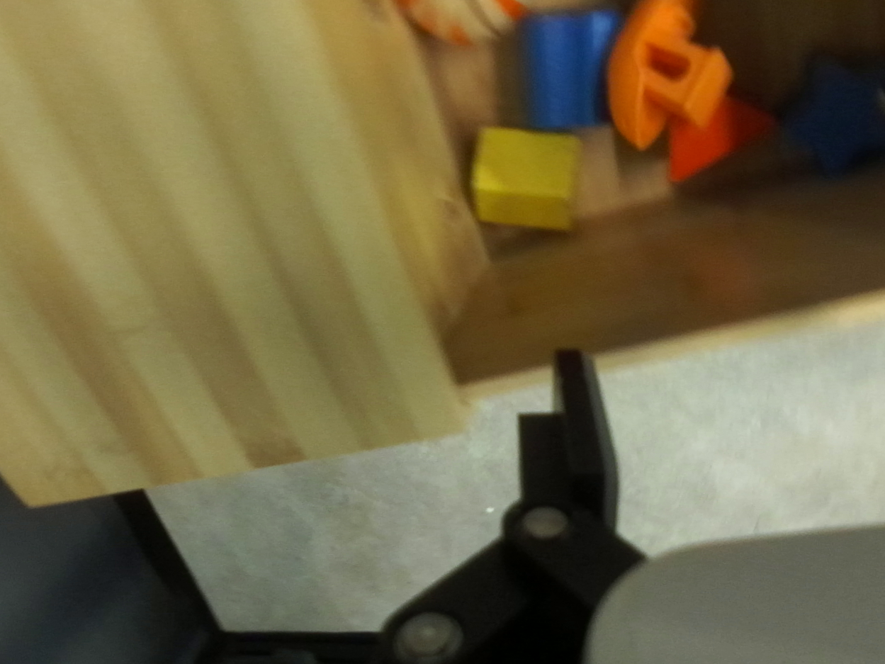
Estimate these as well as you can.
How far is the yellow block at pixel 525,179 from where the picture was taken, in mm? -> ~303 millimetres
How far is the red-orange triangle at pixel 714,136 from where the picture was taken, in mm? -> ~297 millimetres
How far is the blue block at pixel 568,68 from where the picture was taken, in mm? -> ~280 millimetres
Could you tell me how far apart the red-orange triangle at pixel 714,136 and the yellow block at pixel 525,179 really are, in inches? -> ~3.0 inches
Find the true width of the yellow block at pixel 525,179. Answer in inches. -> ~1.7 inches
